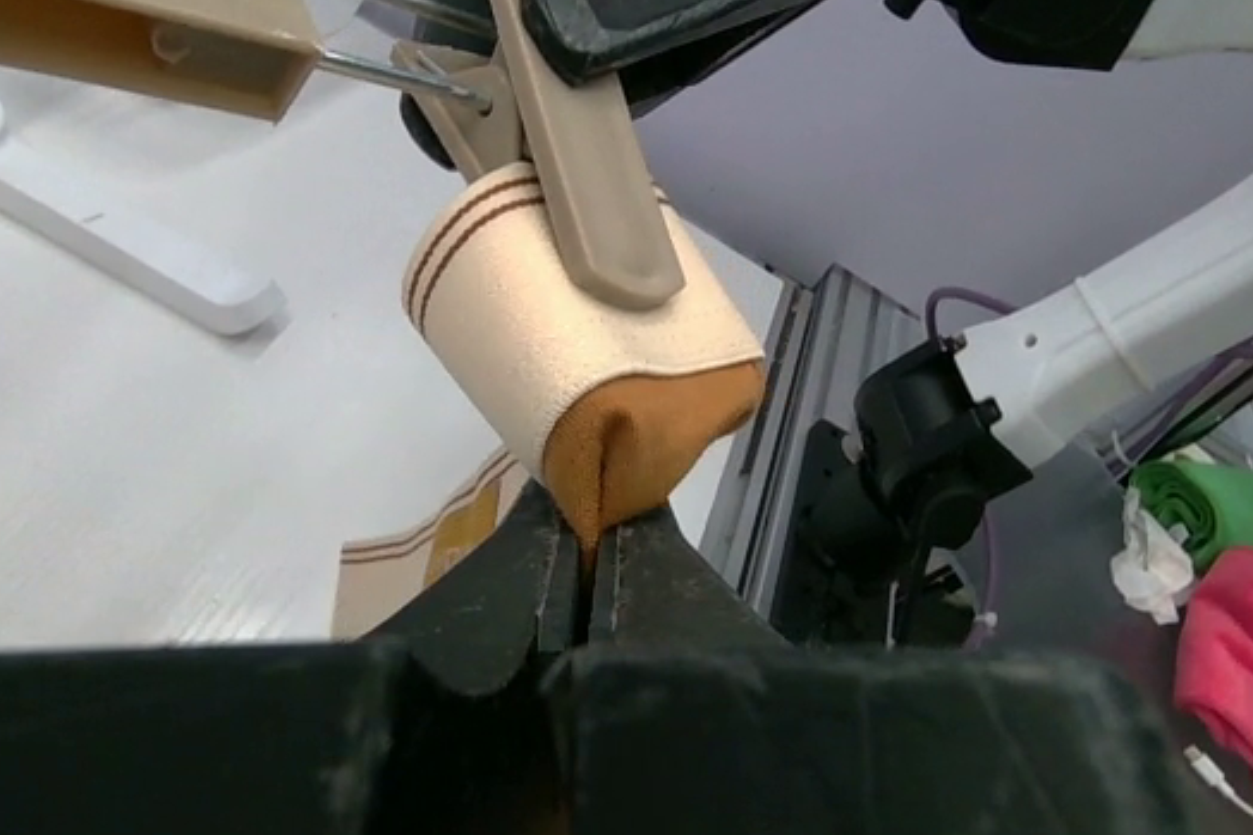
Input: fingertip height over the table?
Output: 274 millimetres
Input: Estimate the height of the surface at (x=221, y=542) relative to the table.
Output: 0 millimetres
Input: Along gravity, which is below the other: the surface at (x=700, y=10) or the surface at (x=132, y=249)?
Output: the surface at (x=132, y=249)
